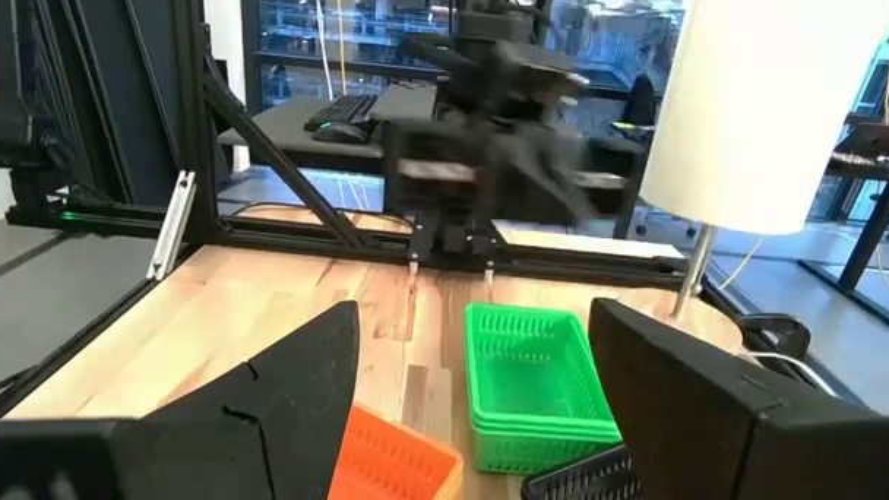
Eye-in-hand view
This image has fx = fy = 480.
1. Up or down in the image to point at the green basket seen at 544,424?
Down
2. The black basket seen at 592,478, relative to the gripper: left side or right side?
Right
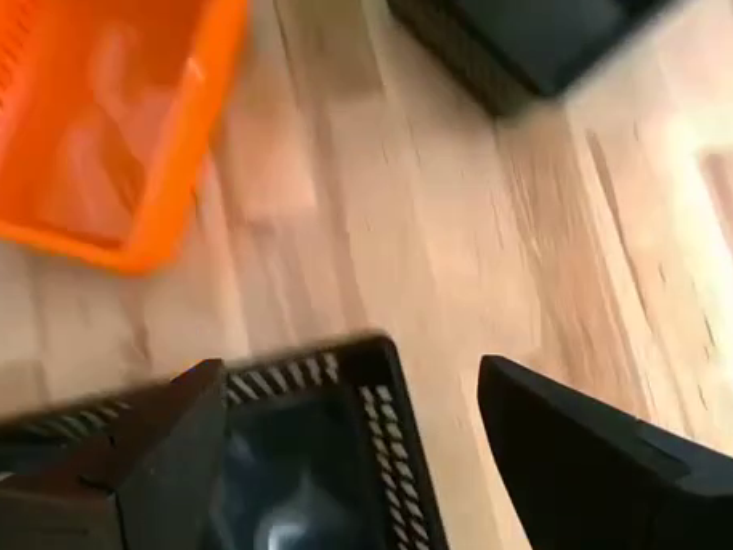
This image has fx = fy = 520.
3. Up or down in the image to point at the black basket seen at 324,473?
Down
